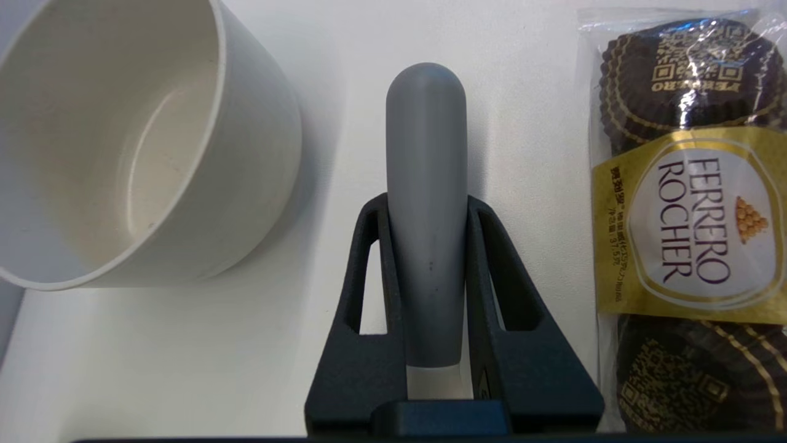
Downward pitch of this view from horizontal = 66 deg
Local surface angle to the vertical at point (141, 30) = 15 deg
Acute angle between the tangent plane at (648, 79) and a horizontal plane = 26 deg
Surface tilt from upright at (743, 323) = 83 deg
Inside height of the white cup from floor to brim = 53 millimetres
